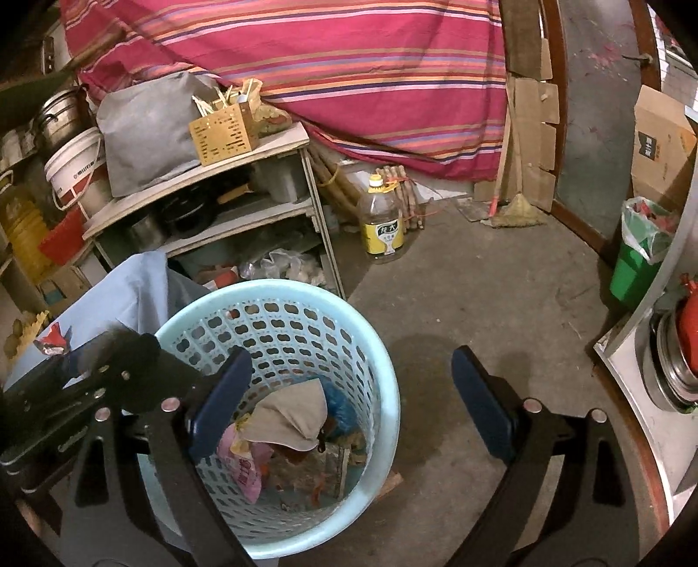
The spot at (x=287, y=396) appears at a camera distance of 28.9 cm.
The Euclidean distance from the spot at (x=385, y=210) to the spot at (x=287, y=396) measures 77.6 cm.
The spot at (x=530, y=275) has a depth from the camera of 87.3 cm.
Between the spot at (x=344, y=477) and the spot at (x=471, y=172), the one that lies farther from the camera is the spot at (x=471, y=172).
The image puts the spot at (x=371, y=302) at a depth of 90.9 cm.
